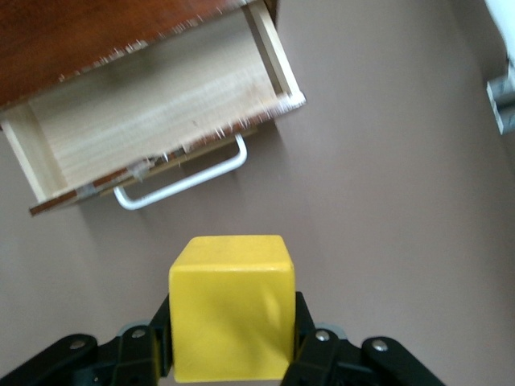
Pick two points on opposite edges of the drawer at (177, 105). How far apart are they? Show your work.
Actual span ≈ 32.2 cm
Endpoints: (23, 170), (287, 60)
Span in pixels = √((287 - 23)² + (170 - 60)²) = 286 px
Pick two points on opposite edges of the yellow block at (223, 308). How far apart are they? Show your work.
Actual span ≈ 4.9 cm
Endpoints: (171, 310), (294, 306)
Span in pixels = √((294 - 171)² + (310 - 306)²) = 123 px
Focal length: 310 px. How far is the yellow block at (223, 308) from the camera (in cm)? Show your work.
Distance = focal length · actual span / span in pixels = 310 · 4.9 / 123 = 12.3 cm
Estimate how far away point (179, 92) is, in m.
0.391
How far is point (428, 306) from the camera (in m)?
0.530
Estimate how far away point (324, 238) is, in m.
0.523
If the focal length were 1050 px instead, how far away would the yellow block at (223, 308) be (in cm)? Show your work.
Distance = focal length · actual span / span in pixels = 1050 · 4.9 / 123 = 41.8 cm
